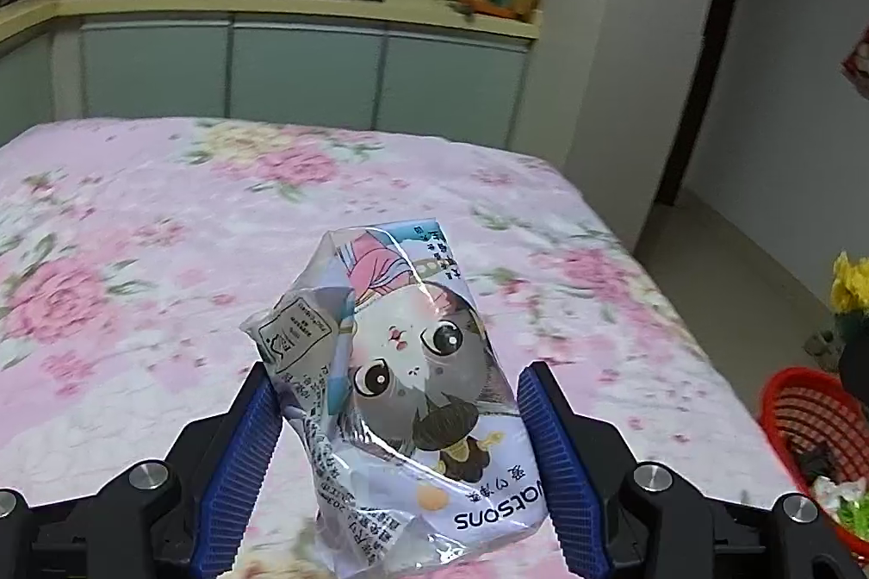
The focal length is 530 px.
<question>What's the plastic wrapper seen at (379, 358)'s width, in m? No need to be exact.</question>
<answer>0.04 metres</answer>
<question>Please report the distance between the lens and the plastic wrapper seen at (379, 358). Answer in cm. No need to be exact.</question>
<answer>10 centimetres</answer>
